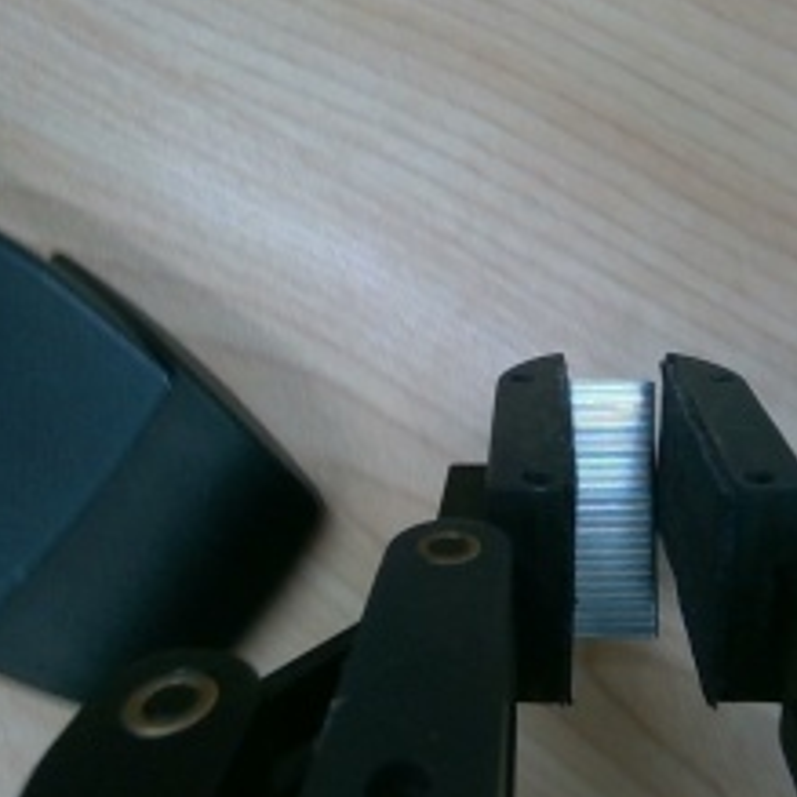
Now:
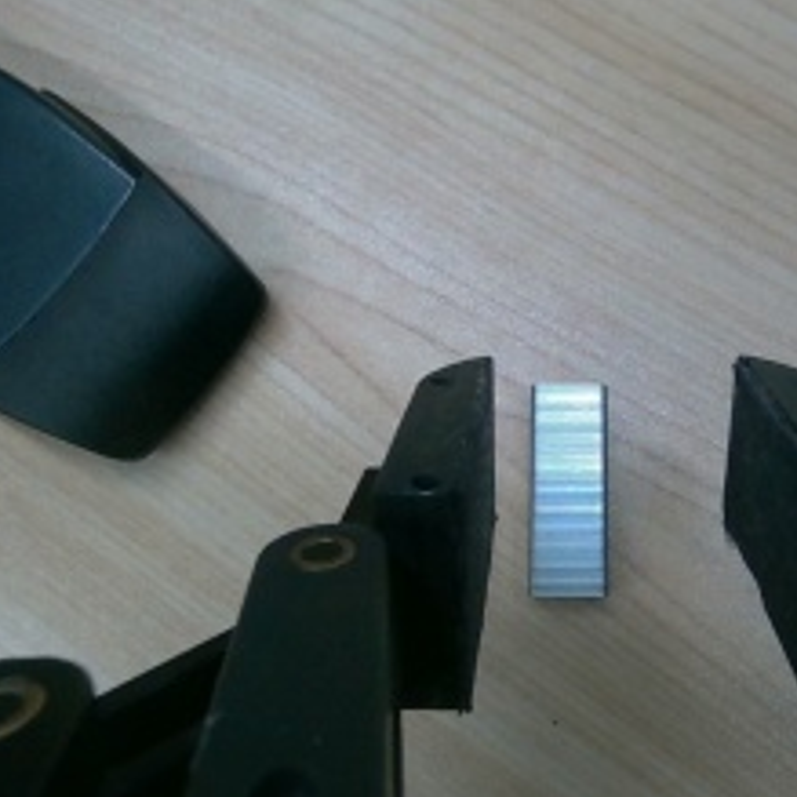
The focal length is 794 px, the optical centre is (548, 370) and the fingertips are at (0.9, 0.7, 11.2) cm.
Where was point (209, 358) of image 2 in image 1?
[257, 587]
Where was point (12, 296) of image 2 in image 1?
[22, 525]
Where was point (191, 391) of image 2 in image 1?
[238, 615]
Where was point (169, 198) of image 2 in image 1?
[206, 395]
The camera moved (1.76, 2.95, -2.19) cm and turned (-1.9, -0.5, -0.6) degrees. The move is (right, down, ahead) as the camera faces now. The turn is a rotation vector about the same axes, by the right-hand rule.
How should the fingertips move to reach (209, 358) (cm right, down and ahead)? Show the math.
Match in image 1: (257, 587)
Lens distortion: small
With the camera's turn undone = (257, 587) rotated by (1.9, 0.5, 0.6) degrees = (265, 555)
Shift in y = 555 - 358 = 197 px
Pixels from centre = 555 - 370 = 185 px
Depth = (focal length * move down - pixels from centre * move ahead) / shift = (794 * 2.95 - 185 * (-2.19)) / 197 = (2342.3 - (-405.15)) / 197 = 2747.45 / 197 = 13.9 cm
Right of the camera = (x - centre x) * depth / focal length = (209 - 548) * 13.9 / 794 = -5.9 cm
Down from the camera = (y - centre y) * depth / focal length = (358 - 370) * 13.9 / 794 = -0.2 cm
Offset = (right, down, depth) - fingertips = (-5.9, -0.2, 13.9) - (0.9, 0.7, 11.2) = (-6.8, -0.9, 2.7) cm
Between the fingers? no
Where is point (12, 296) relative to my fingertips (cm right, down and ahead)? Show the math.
Match in image 1: (22, 525)
Lens distortion: small
With the camera's turn undone = (22, 525) rotated by (1.9, 0.5, 0.6) degrees = (33, 492)
Shift in y = 492 - 296 = 196 px
Pixels from centre = 492 - 370 = 122 px
Depth = (focal length * move down - pixels from centre * move ahead) / shift = (794 * 2.95 - 122 * (-2.19)) / 196 = (2342.3 - (-267.18)) / 196 = 2609.48 / 196 = 13.3 cm
Right of the camera = (x - centre x) * depth / focal length = (12 - 548) * 13.3 / 794 = -9.0 cm
Down from the camera = (y - centre y) * depth / focal length = (296 - 370) * 13.3 / 794 = -1.2 cm
Offset = (right, down, depth) - fingertips = (-9.0, -1.2, 13.3) - (0.9, 0.7, 11.2) = (-9.9, -1.9, 2.1) cm
Between the fingers? no
